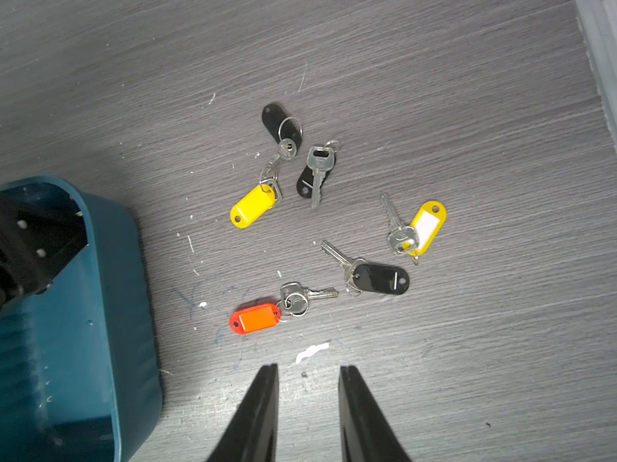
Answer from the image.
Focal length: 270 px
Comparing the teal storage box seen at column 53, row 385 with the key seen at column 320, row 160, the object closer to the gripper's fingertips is the key.
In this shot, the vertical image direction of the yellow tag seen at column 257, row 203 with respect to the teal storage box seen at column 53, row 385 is up.
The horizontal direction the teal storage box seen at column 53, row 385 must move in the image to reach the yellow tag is right.
